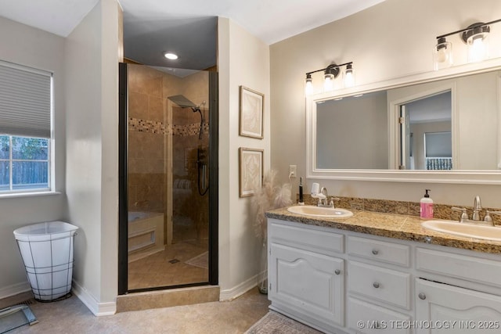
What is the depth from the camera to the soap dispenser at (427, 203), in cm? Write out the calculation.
Edge pixels: (426, 189), (426, 219)
Real size across the view ≈ 21.5 cm
Size in pixels = 219 - 189 = 30 px
Focal length ≈ 240 px
Depth = focal length × real size / size in pixels = 240 × 21.5 / 30 = 172.0 cm
